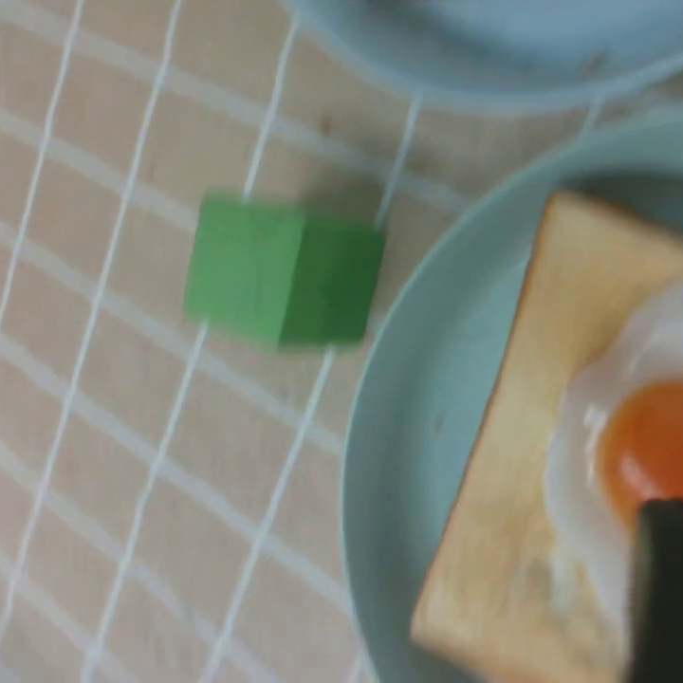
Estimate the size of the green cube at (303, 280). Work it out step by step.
Real size ≈ 4.8 cm
Endpoints: (191, 259), (373, 294)
Size in the image = √((373 - 191)² + (294 - 259)²) = 185 px
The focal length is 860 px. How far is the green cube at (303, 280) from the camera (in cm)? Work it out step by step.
Depth = focal length · real size / size in the image = 860 · 4.8 / 185 = 22.3 cm
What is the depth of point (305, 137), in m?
0.25
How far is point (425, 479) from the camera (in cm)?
22.7
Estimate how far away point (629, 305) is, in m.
0.18
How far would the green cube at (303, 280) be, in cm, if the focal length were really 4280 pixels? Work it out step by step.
Depth = focal length · real size / size in the image = 4280 · 4.8 / 185 = 111.0 cm
